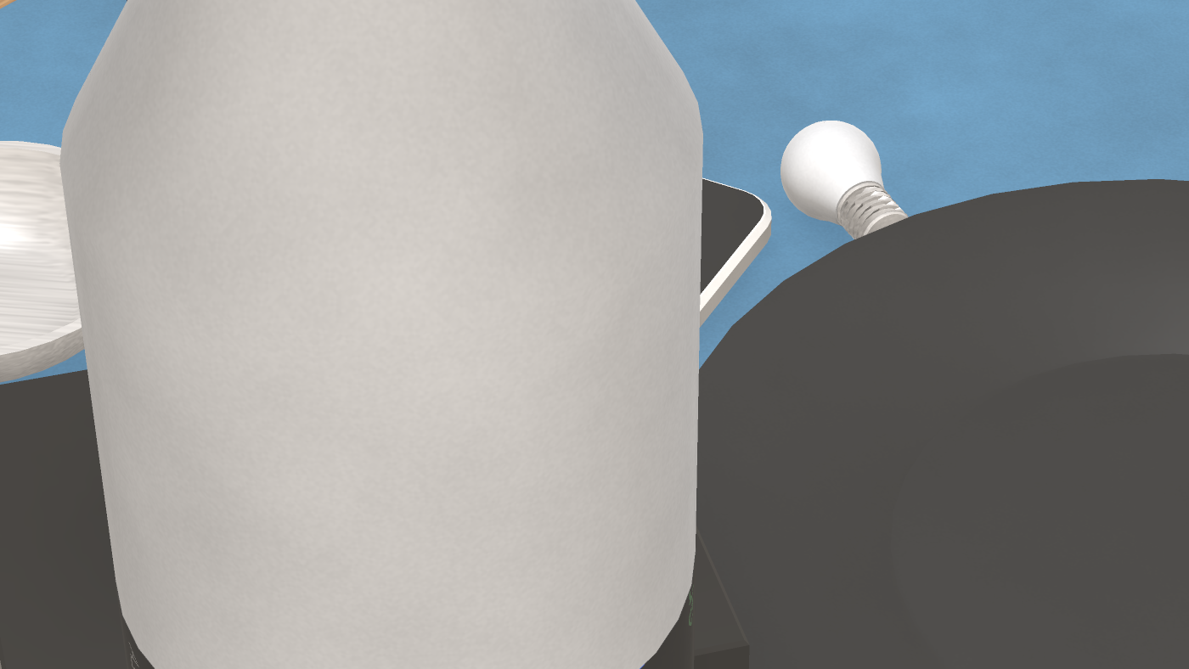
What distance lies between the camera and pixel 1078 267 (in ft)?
2.564

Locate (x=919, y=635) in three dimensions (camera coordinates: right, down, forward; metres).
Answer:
(0.069, 0.064, 0.694)

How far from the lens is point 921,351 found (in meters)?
0.760

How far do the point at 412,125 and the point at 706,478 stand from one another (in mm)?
318

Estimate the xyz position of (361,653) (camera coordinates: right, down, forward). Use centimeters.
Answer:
(-3.2, 4.4, 44.7)

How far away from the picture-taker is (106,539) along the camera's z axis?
0.625m

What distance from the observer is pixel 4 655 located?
0.600 m

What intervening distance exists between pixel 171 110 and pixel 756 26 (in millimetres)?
482

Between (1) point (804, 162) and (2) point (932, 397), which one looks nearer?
(2) point (932, 397)

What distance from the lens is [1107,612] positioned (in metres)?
0.700

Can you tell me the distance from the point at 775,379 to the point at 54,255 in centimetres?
18.5

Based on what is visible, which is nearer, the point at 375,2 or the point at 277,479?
the point at 375,2

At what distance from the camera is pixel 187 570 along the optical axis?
0.451 metres

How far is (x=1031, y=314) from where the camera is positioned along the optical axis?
77.2 cm

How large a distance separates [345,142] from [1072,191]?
416 millimetres

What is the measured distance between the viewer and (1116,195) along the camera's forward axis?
79.5 centimetres

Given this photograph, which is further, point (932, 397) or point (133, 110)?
point (932, 397)
